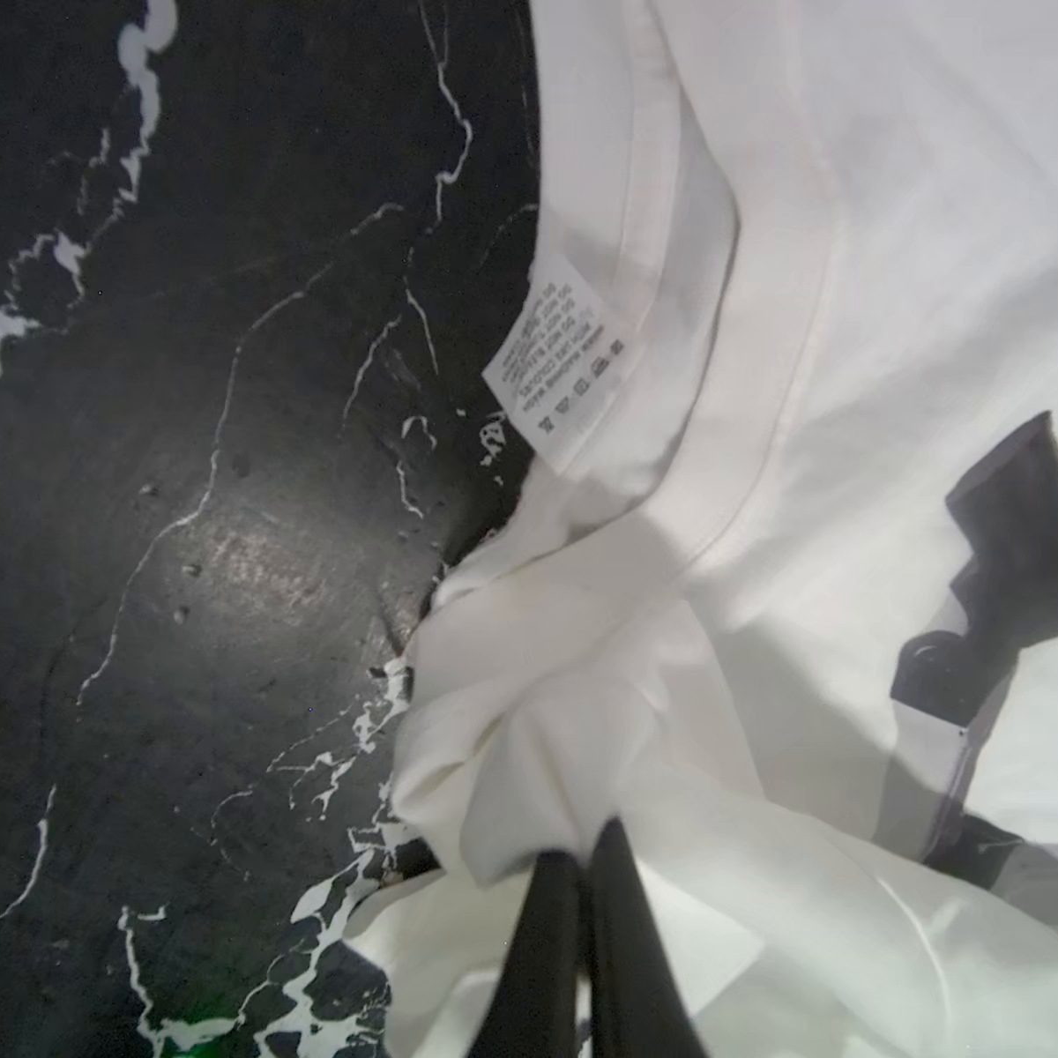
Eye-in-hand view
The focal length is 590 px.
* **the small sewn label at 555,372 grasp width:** 27mm
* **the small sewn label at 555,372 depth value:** 138mm
